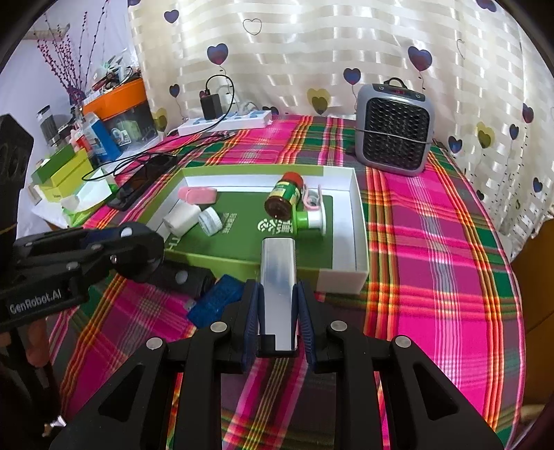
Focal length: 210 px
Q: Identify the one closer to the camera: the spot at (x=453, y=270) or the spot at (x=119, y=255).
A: spot at (x=119, y=255)
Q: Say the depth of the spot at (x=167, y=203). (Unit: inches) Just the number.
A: 10.2
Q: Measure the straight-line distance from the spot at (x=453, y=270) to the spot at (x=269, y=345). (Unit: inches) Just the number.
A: 7.8
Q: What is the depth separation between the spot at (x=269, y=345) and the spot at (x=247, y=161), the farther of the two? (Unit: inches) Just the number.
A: 9.3
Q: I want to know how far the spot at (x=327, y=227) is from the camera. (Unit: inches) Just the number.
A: 8.6
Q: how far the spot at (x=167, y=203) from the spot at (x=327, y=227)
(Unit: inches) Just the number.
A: 8.1
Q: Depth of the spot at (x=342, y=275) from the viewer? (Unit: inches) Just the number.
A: 5.8
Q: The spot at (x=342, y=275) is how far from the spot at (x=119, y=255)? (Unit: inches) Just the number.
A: 5.9
